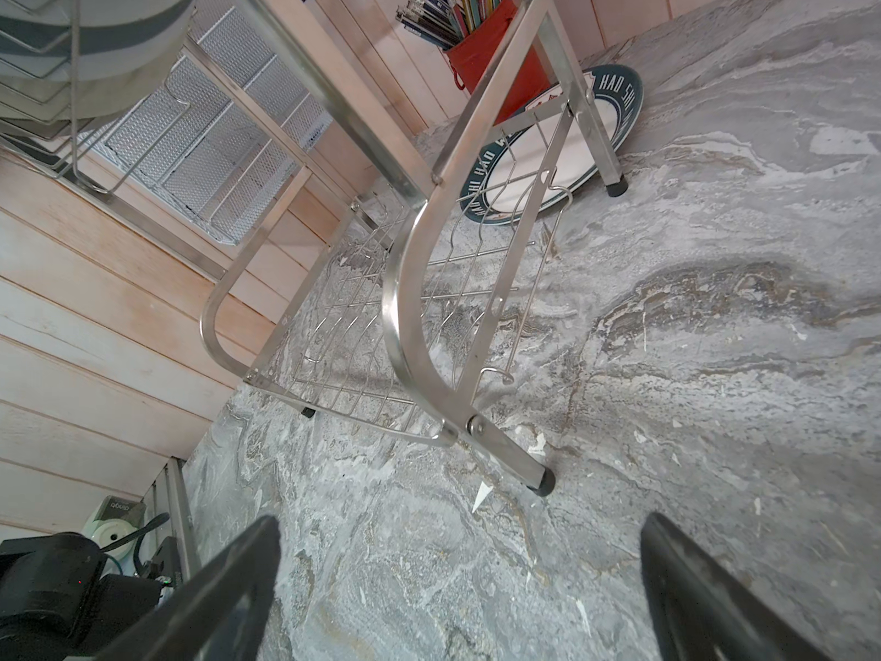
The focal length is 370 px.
For the dish rack at pixel (408,310) to reach the plate at pixel (610,81), which vertical direction in the image does it need to move? up
The dish rack at pixel (408,310) is fixed in place; which horizontal direction should the plate at pixel (610,81) be shifted to reach it? left
Does sliding the dish rack at pixel (408,310) across to the plate at pixel (610,81) bring it closer to the camera or take it farther from the camera? farther
